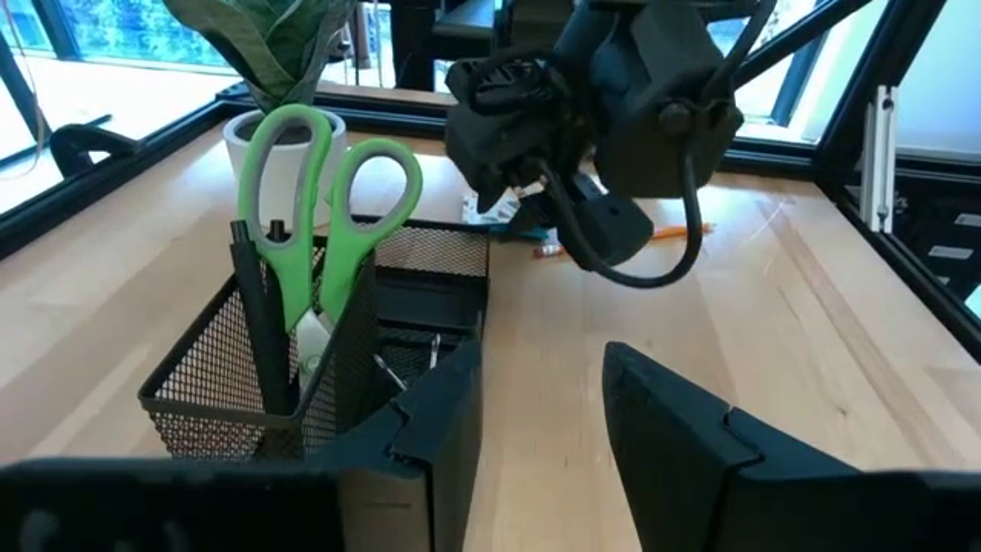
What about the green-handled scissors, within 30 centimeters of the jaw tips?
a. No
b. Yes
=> b
